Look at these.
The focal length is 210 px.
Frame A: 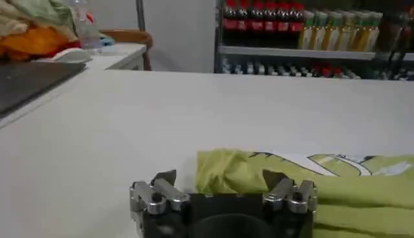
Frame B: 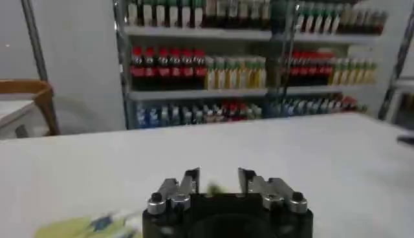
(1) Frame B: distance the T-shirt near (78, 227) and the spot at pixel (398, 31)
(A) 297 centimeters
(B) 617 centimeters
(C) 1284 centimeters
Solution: (A)
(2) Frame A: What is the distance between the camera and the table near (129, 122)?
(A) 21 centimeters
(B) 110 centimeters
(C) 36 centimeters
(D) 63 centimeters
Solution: (C)
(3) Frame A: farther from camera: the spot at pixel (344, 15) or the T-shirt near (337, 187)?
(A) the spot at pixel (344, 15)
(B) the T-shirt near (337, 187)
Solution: (A)
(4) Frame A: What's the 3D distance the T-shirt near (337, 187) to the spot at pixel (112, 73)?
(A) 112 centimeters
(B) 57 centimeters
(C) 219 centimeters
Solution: (B)
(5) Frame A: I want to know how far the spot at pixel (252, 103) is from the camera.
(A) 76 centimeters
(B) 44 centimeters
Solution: (B)
